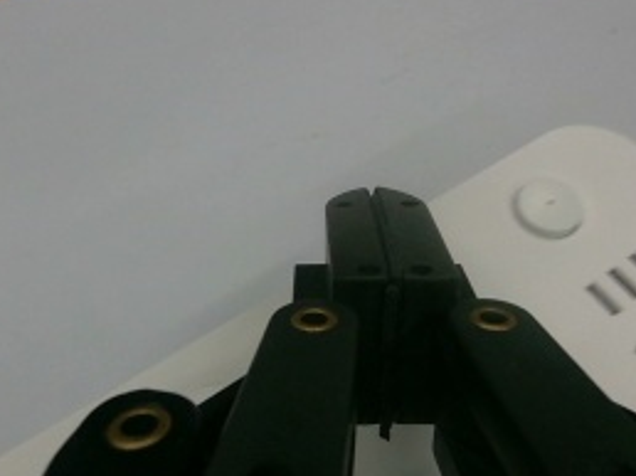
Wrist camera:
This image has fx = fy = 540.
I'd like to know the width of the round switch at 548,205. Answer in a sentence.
Edge to edge, the round switch at 548,205 spans 15 millimeters.
